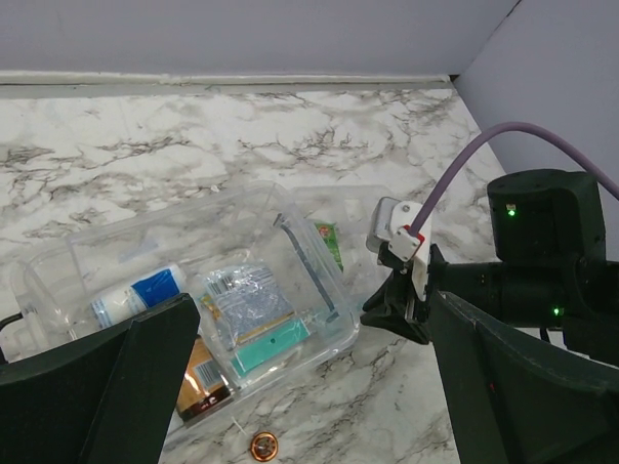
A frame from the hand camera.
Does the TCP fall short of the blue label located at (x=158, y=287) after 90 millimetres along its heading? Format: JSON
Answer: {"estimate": true}
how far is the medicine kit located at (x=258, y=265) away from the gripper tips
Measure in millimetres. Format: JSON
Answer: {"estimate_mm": 269}
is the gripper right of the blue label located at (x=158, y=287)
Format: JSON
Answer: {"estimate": true}
